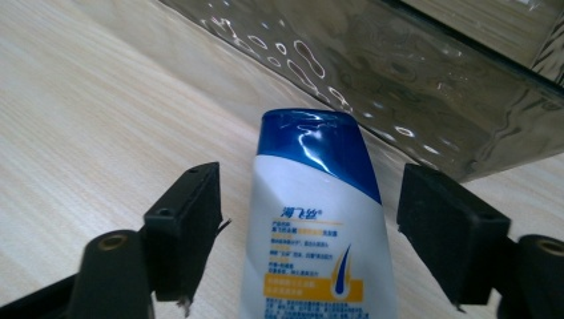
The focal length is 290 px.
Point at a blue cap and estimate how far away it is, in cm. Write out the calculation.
Pixel: (310, 136)
Opposite edges: (262, 118), (370, 161)
Span in the image = √((370 − 262)² + (161 − 118)²) = 116 px
Physical span ≈ 4.8 cm
Distance from the camera = focal length × physical span / span in the image = 290 × 4.8 / 116 = 12.0 cm
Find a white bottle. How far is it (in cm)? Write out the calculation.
Pixel: (318, 275)
Opposite edges: (250, 213), (382, 213)
Span in the image = 382 − 250 = 132 px
Physical span ≈ 4.9 cm
Distance from the camera = focal length × physical span / span in the image = 290 × 4.9 / 132 = 10.8 cm
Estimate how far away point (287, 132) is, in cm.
11.4
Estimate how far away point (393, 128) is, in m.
0.132
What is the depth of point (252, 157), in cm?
14.7
